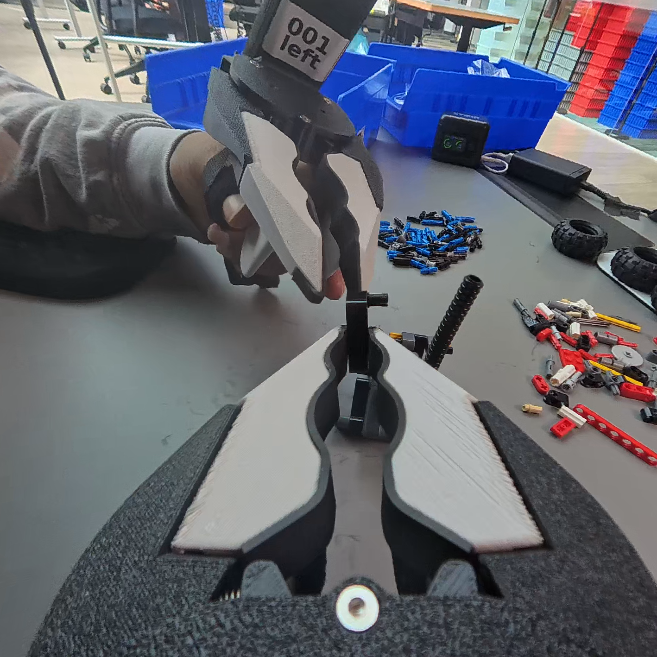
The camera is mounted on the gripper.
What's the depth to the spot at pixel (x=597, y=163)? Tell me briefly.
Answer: The distance between the lens and the spot at pixel (x=597, y=163) is 3077 mm.
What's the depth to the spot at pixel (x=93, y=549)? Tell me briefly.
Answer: The distance between the lens and the spot at pixel (x=93, y=549) is 63 mm.
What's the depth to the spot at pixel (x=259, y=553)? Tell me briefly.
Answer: The distance between the lens and the spot at pixel (x=259, y=553) is 61 mm.
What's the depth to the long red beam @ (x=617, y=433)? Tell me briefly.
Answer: The distance between the lens and the long red beam @ (x=617, y=433) is 215 mm.
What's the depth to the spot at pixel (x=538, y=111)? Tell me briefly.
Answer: The distance between the lens and the spot at pixel (x=538, y=111) is 635 mm.
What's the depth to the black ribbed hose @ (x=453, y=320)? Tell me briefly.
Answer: The distance between the lens and the black ribbed hose @ (x=453, y=320) is 138 mm.
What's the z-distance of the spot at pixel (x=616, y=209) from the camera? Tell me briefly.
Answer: The spot at pixel (x=616, y=209) lies at roughly 513 mm from the camera.
